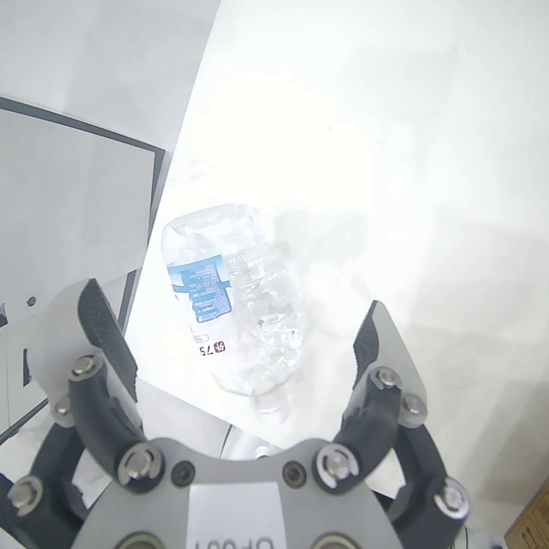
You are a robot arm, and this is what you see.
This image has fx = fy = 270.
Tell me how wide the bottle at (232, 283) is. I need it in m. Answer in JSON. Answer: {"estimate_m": 0.088}
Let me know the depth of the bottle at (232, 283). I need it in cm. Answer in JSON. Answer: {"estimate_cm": 18.6}
